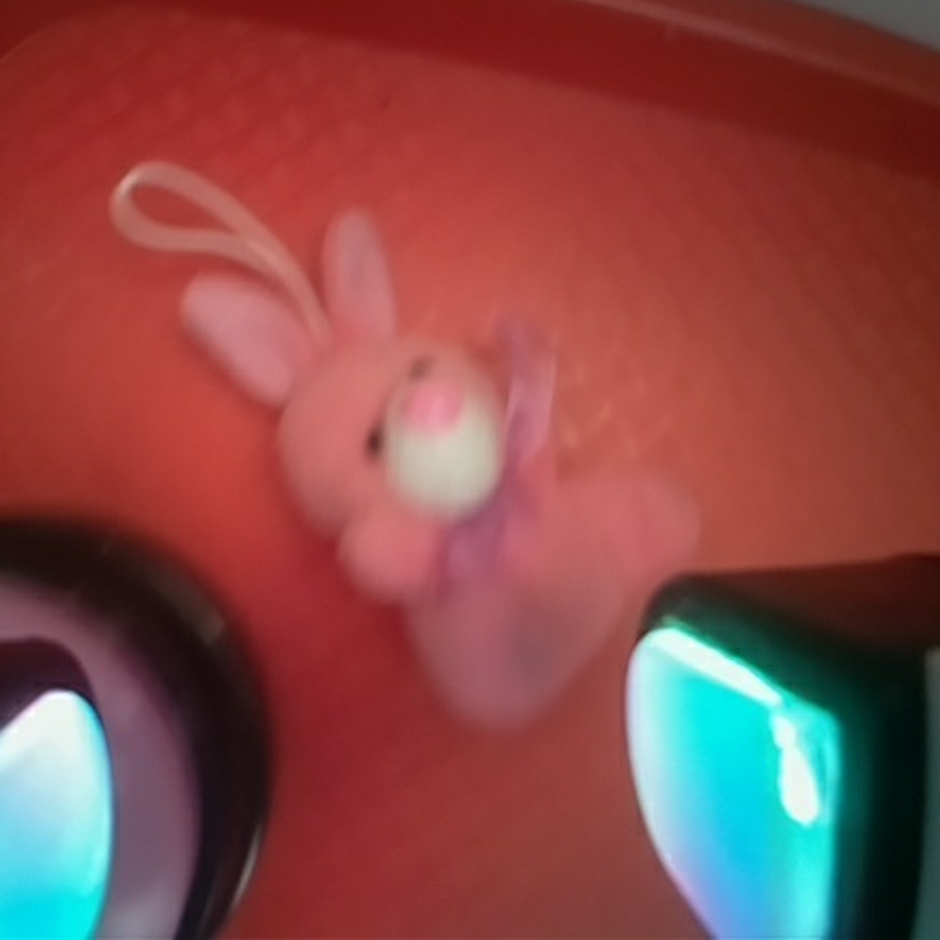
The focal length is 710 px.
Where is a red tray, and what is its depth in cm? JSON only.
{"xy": [796, 241], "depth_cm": 14.2}
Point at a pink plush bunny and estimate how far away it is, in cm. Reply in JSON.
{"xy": [416, 439], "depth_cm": 9.6}
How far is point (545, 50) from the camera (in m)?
0.138
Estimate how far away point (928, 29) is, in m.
0.129
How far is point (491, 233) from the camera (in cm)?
13.9
